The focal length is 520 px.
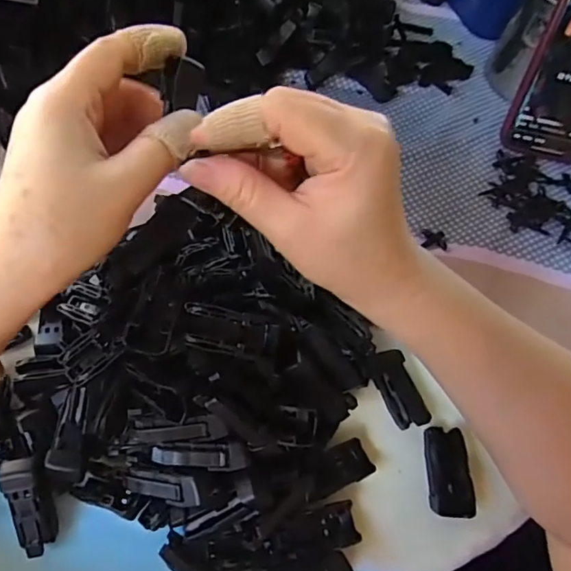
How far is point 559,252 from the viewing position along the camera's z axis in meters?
0.405

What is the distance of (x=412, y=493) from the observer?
0.298m

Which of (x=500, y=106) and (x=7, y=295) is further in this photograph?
(x=500, y=106)

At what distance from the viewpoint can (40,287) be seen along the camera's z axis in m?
0.190

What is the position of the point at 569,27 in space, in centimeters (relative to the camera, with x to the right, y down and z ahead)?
(20.8, -19.3, 41.6)

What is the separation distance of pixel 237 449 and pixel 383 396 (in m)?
0.114

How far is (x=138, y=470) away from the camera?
243mm

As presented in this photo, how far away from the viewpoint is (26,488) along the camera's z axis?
24.2cm

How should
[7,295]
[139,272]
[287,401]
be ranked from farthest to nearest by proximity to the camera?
1. [287,401]
2. [139,272]
3. [7,295]

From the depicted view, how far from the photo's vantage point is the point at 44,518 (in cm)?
24.7

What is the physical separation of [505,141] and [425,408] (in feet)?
0.849

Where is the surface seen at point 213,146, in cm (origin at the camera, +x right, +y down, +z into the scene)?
(-3.0, -5.8, 21.2)

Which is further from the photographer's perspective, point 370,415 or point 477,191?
point 477,191

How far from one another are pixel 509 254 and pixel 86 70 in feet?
1.034

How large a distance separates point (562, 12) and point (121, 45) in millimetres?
355

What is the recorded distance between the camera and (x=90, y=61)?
0.657ft

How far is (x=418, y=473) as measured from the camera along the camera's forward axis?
0.994ft

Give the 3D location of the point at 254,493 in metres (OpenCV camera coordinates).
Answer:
(-0.015, 0.095, 0.236)

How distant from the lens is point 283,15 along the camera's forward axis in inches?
16.96

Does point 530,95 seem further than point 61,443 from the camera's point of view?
Yes

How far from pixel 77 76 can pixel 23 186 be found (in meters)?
0.050

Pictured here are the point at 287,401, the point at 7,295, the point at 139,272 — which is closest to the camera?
the point at 7,295

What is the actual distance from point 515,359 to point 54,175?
0.221m
